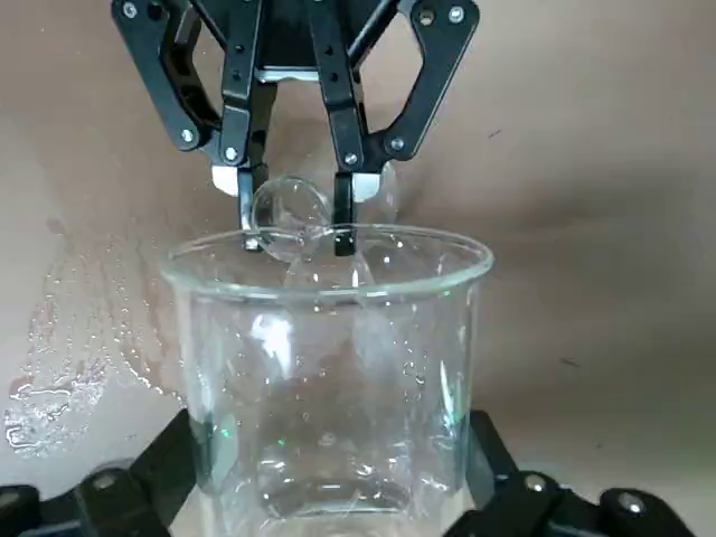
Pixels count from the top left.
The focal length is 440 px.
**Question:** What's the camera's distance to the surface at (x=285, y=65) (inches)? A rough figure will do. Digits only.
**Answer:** 6

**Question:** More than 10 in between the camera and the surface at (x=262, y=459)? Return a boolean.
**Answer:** false

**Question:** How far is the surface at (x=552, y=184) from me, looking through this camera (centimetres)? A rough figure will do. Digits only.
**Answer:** 35

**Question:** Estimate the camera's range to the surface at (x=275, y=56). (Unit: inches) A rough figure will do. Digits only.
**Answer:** 6

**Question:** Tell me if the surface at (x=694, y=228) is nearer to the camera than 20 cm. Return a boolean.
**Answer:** false

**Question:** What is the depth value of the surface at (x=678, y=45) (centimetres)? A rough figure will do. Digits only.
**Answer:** 34

